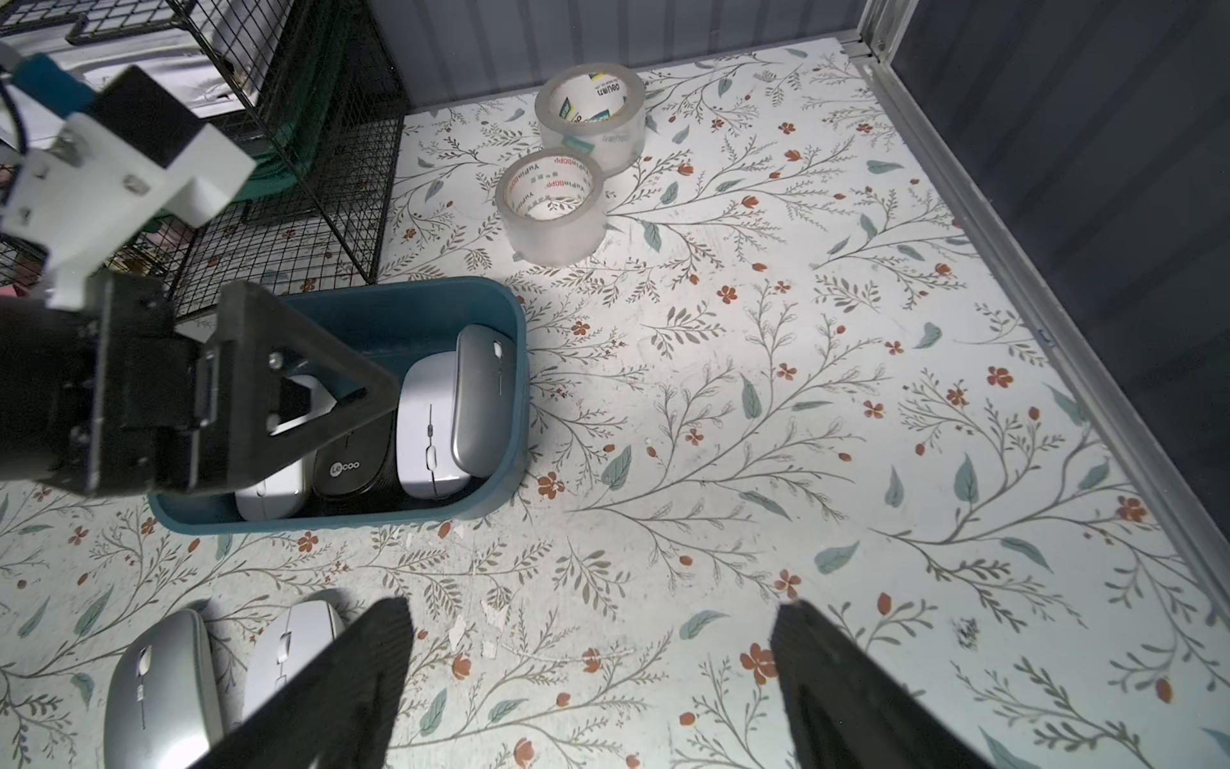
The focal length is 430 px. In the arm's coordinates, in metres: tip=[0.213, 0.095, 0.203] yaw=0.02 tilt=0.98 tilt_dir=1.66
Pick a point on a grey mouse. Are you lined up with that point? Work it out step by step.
Grey mouse: at (159, 693)
Going straight down, the gripper lands at: (634, 632)
Offset right in the image ~ -0.283 m
Offset up in the image ~ -0.032 m
Image right, in the arm's axes = (cos(yaw), sin(yaw)) = (cos(0.02), sin(0.02)) = (1.000, 0.020)
Image up, in the arm's axes = (-sin(yaw), cos(yaw)) = (-0.020, 1.000)
Move = offset right * image right + offset up * image up = -0.283 * (1.000, 0.020) + (-0.032) * (-0.020, 1.000) = (-0.282, -0.038) m
New position = tip + move = (0.213, 0.095) + (-0.282, -0.038) = (-0.069, 0.057) m
Distance to move = sqrt((-0.282)**2 + (-0.038)**2) = 0.285 m
Lined up (within 0.02 m)? 0.285 >= 0.02, so no
